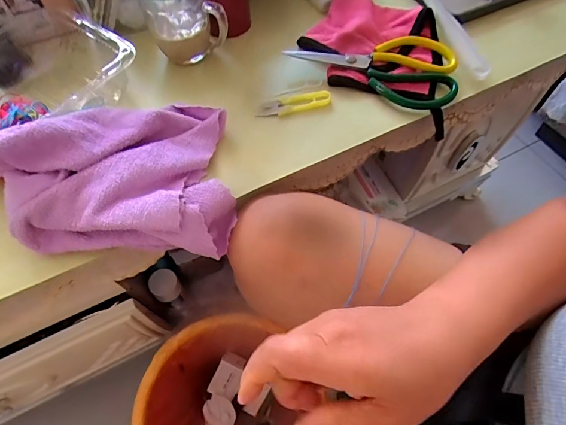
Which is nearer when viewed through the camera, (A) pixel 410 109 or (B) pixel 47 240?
(B) pixel 47 240

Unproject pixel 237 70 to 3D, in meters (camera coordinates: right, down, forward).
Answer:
(-0.062, -0.196, 0.482)

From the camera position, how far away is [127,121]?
0.365 metres

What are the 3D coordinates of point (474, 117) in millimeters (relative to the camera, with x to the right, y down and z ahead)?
(263, -131, 480)

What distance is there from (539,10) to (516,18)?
39 millimetres

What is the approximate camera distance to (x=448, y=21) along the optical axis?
1.569ft

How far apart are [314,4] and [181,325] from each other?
605 millimetres

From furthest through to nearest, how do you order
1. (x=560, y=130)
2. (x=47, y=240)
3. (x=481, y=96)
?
(x=560, y=130)
(x=481, y=96)
(x=47, y=240)

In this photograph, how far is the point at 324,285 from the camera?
0.331m

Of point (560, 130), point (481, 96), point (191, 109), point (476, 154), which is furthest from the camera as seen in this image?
point (560, 130)

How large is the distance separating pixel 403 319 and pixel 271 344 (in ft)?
0.281

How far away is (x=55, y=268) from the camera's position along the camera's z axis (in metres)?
0.330

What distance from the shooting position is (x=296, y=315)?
0.358 metres

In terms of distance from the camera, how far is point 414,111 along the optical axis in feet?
1.349

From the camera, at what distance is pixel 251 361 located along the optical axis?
0.682 feet

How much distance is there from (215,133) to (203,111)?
3.7 cm

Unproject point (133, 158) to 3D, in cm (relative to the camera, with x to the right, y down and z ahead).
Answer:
(-14.7, -5.2, 34.2)

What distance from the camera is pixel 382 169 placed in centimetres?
75.2

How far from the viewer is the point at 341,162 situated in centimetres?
41.7

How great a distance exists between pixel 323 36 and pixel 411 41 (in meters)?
0.114

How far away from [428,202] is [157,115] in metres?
0.630

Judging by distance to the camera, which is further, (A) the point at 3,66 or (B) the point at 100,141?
(A) the point at 3,66

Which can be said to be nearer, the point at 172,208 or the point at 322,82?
the point at 172,208
